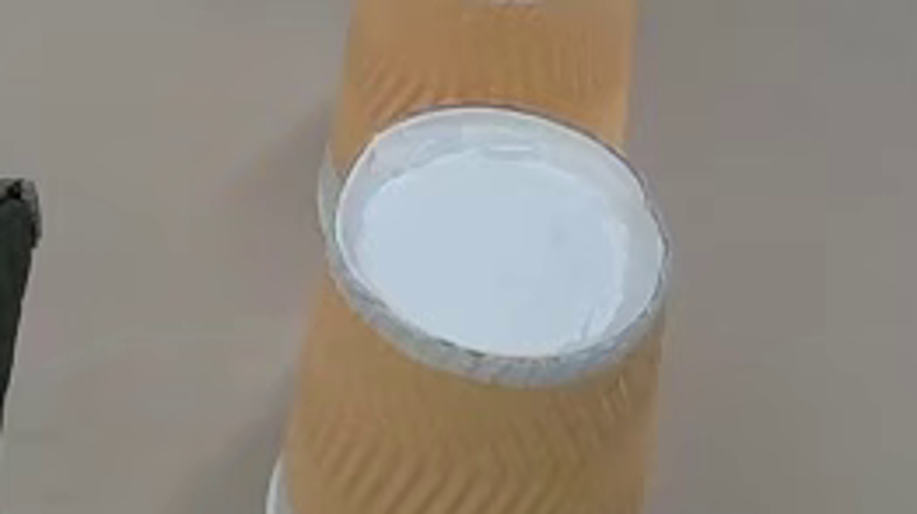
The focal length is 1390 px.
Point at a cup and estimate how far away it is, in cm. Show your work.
Position in the image: (467, 435)
Edge pixels: (299, 389), (651, 420)
Size in the image = √((651 − 299)² + (420 − 389)²) = 353 px
True size ≈ 5.4 cm
Depth = focal length × true size / size in the image = 1390 × 5.4 / 353 = 21.3 cm
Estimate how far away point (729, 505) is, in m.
0.265
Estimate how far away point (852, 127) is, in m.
0.344
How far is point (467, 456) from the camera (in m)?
0.196
